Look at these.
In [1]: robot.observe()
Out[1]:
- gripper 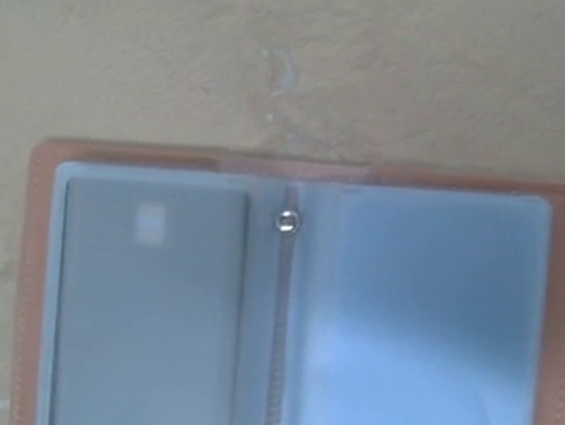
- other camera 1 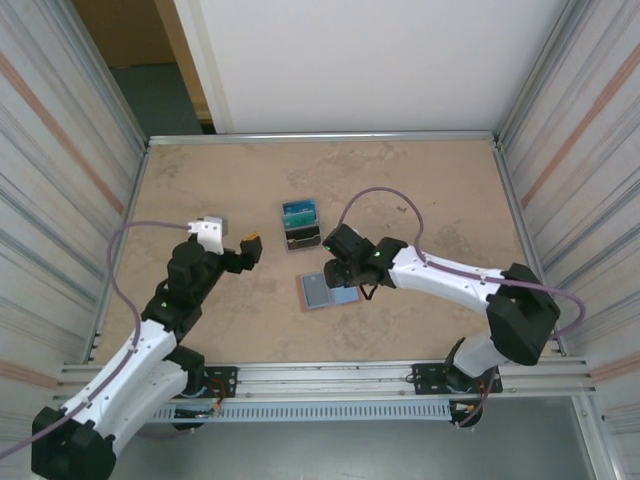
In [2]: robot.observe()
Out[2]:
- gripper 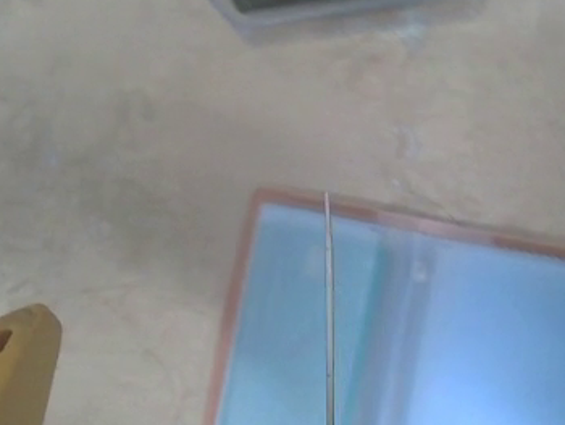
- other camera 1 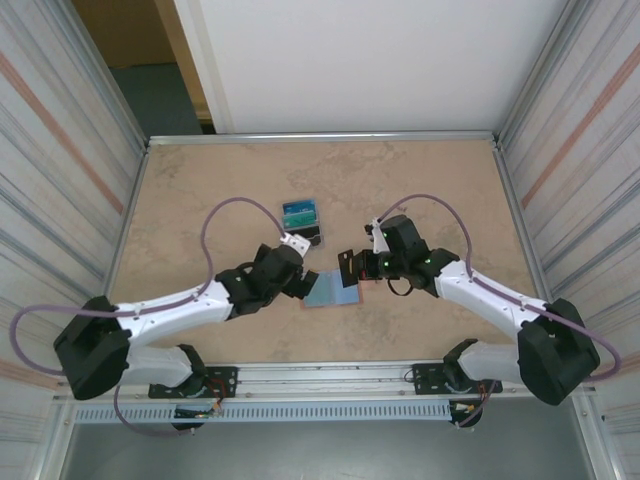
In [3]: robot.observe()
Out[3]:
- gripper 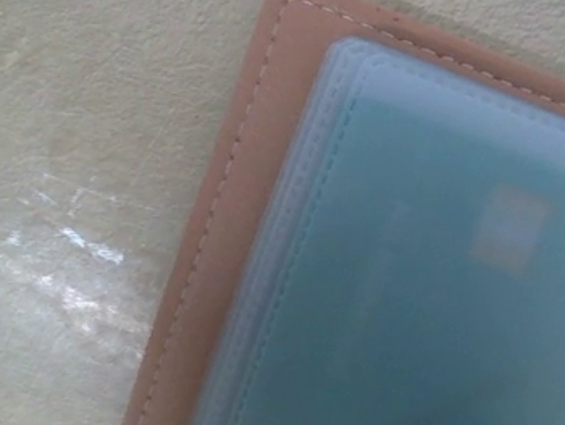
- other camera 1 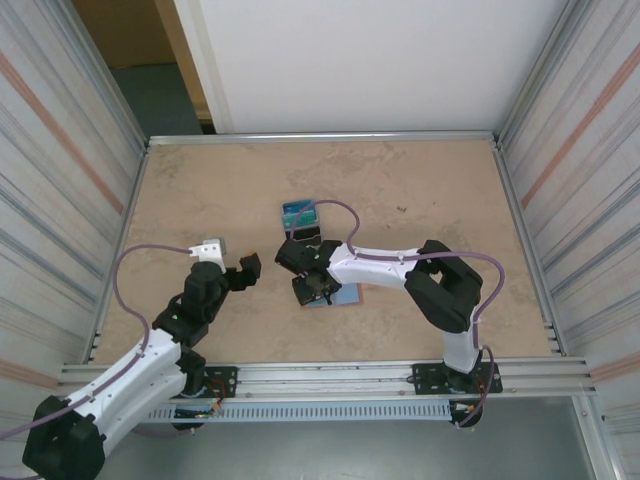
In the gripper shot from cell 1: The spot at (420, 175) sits 170 mm from the camera.
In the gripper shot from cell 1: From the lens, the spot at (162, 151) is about 190 mm away.
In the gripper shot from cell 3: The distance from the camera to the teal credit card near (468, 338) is 92 mm.
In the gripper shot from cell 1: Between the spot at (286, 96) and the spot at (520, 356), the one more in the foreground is the spot at (520, 356).
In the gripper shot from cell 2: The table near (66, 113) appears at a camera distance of 355 mm.
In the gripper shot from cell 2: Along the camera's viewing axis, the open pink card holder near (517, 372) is 173 mm out.
